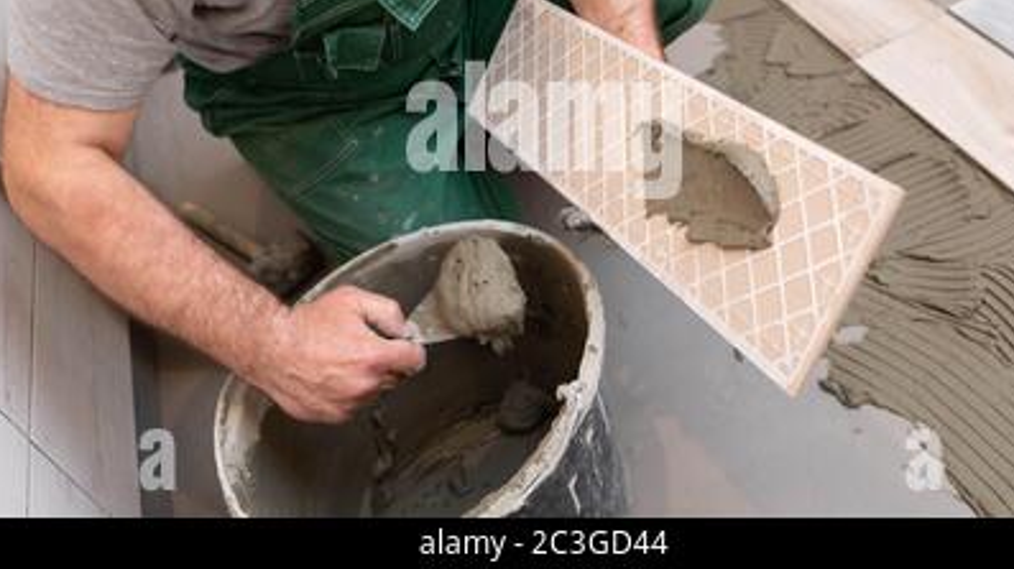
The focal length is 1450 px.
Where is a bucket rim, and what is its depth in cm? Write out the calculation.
Position in the image: (550, 440)
Edge pixels: (213, 424), (601, 343)
Size in pixels = √((601 - 213)² + (424 - 343)²) = 396 px
Physical size ≈ 33.0 cm
Distance from the camera = focal length · physical size / size in pixels = 1450 · 33.0 / 396 = 120.8 cm
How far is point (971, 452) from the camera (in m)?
1.384
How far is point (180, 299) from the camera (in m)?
1.276
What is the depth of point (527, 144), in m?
1.420
